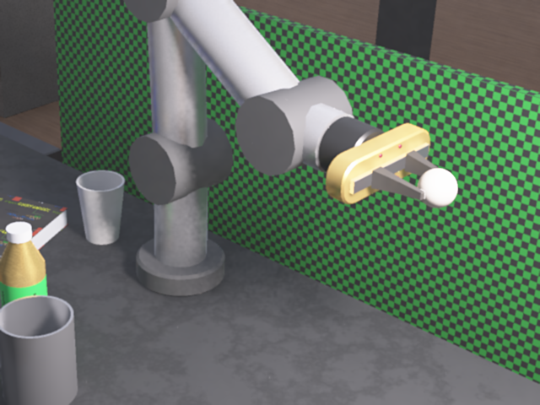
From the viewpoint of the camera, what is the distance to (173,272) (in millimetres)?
1401

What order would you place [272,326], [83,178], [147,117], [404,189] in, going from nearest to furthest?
[404,189], [272,326], [83,178], [147,117]

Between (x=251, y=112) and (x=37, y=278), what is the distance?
0.34m

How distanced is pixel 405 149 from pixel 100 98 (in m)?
0.94

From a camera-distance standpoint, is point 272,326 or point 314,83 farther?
point 272,326

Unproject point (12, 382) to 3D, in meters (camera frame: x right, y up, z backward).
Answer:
(-0.300, -0.210, -1.158)

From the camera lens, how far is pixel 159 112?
131.9 centimetres

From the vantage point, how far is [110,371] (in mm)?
1252

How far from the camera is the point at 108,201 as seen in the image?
149.0 centimetres

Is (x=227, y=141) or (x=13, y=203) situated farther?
(x=13, y=203)

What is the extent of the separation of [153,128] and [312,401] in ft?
1.38

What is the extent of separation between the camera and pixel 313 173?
64.46 inches

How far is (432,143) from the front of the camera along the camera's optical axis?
57.70 inches

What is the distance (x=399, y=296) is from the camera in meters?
1.61

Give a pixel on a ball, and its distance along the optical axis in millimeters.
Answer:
(438,187), 1059 millimeters

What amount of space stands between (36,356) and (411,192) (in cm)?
46.2

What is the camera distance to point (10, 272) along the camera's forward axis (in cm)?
122.1

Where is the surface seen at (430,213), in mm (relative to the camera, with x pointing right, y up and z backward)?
(244, -17, -1511)
